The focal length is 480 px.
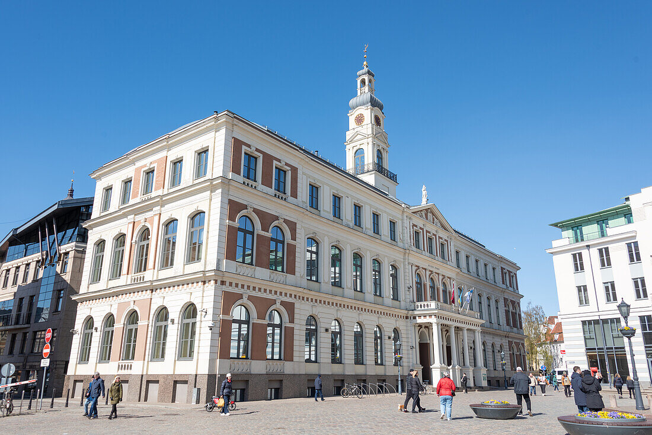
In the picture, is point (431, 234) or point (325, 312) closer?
point (325, 312)

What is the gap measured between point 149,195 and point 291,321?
13353mm

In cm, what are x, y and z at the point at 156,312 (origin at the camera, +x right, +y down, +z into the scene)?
(-1047, 583, 2983)

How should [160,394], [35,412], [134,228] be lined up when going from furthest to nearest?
1. [134,228]
2. [160,394]
3. [35,412]

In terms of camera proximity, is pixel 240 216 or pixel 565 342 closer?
pixel 240 216

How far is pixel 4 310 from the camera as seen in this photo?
5144 centimetres

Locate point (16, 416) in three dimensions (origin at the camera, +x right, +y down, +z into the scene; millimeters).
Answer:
(-13374, 8604, 20922)

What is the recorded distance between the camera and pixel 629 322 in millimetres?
48625

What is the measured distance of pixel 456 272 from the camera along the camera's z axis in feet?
178

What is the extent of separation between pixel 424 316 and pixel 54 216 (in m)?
36.7

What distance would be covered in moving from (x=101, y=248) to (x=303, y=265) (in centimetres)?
1572

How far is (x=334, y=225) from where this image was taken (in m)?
37.2

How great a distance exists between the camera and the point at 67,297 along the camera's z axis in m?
42.4

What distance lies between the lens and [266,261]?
101ft

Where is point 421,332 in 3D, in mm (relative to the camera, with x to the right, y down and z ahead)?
(9105, 11034, 46281)

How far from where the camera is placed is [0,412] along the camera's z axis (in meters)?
21.9

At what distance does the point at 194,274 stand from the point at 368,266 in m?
16.9

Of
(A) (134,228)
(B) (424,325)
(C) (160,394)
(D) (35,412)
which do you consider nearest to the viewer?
(D) (35,412)

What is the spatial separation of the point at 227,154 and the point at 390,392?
22999 millimetres

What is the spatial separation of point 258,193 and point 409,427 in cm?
1838

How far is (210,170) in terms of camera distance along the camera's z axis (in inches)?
1189

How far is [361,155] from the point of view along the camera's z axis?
5581cm
